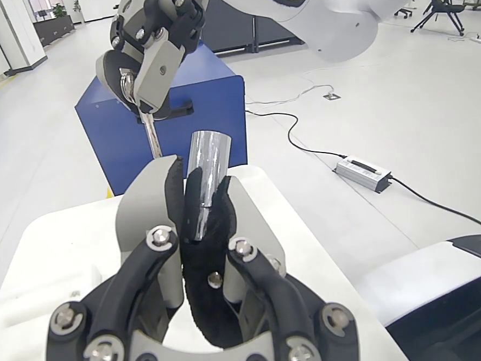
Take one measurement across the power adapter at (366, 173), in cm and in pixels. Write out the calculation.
Actual size ~ 29.0 cm
Endpoints: (339, 161), (389, 184)
Apparent size = sqrt((389 - 339)**2 + (184 - 161)**2) = 55 px
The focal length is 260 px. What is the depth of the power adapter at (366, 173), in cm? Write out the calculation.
Depth = focal length * actual size / apparent size = 260 * 29.0 / 55 = 137.1 cm
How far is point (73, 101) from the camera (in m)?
3.338
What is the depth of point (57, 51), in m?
5.858
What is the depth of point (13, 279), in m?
0.492
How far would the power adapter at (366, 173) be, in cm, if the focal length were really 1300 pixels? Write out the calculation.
Depth = focal length * actual size / apparent size = 1300 * 29.0 / 55 = 685.5 cm
